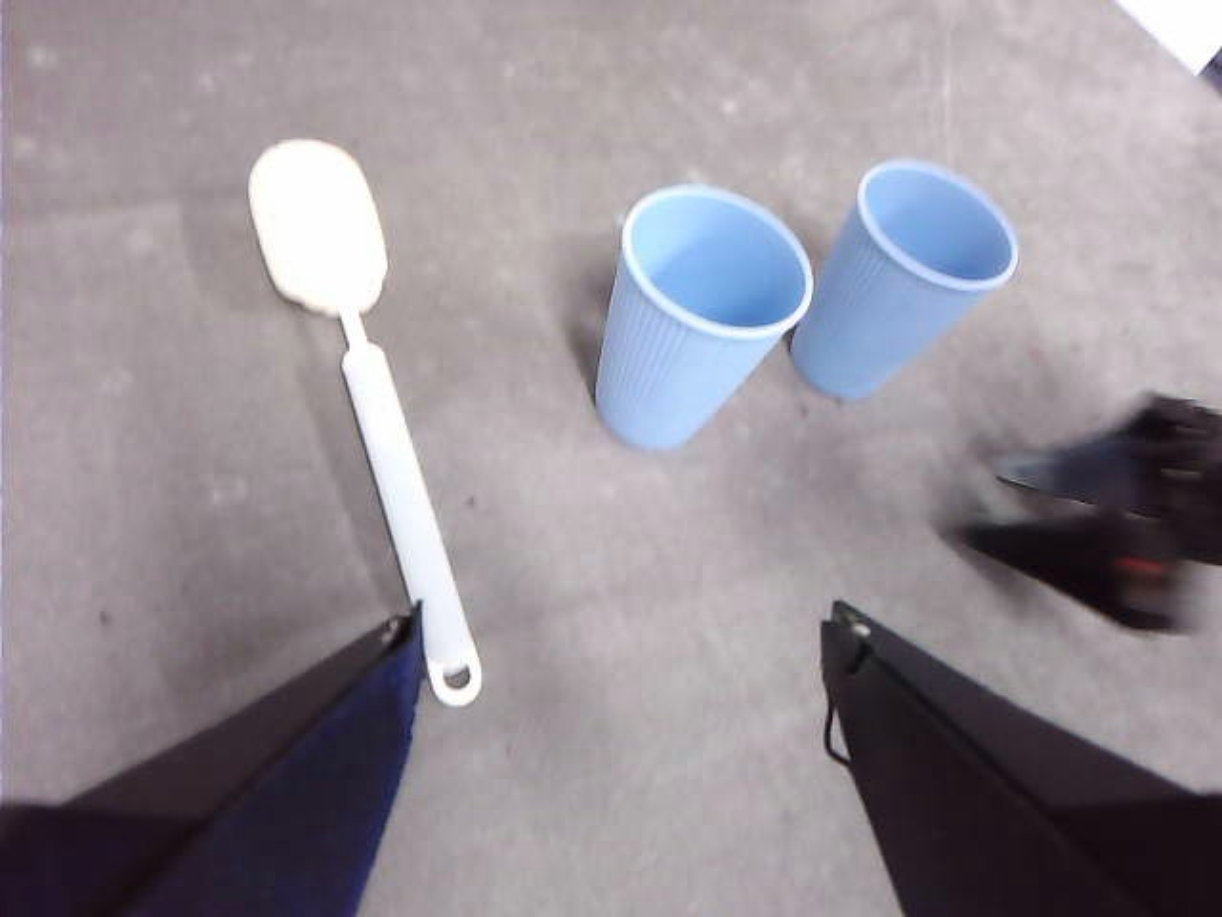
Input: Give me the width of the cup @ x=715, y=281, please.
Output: 7.7 cm
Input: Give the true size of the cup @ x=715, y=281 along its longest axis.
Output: 11.7 cm
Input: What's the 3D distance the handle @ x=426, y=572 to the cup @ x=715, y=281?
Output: 19.4 cm
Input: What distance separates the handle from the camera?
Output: 35.7 cm
